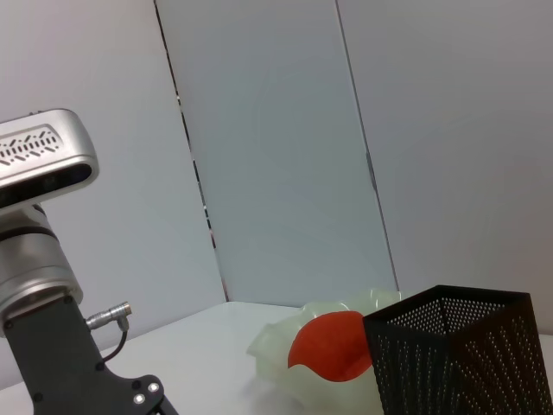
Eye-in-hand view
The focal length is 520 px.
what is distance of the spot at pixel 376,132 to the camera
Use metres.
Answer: 0.626 m
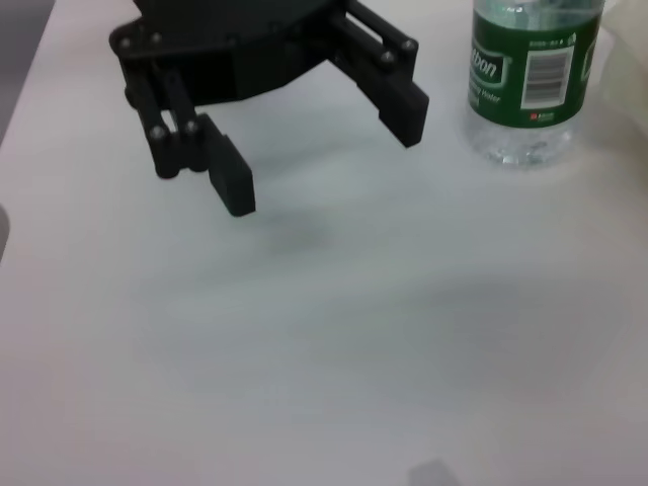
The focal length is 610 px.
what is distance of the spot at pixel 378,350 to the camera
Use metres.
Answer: 0.264 m
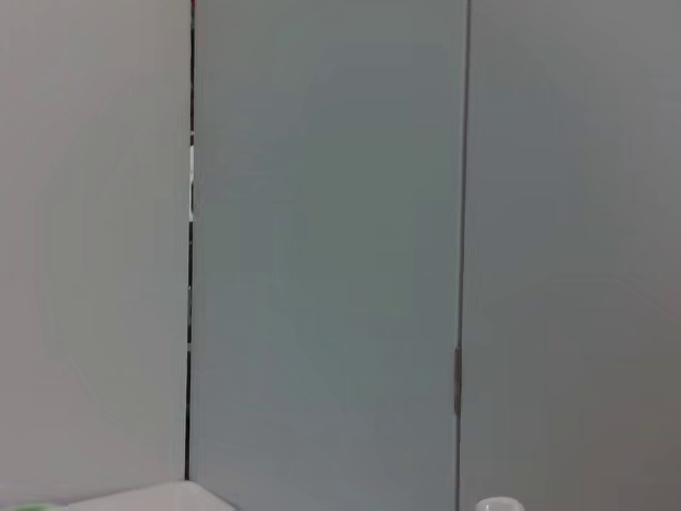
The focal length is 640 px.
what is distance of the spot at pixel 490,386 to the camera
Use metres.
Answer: 0.436 m
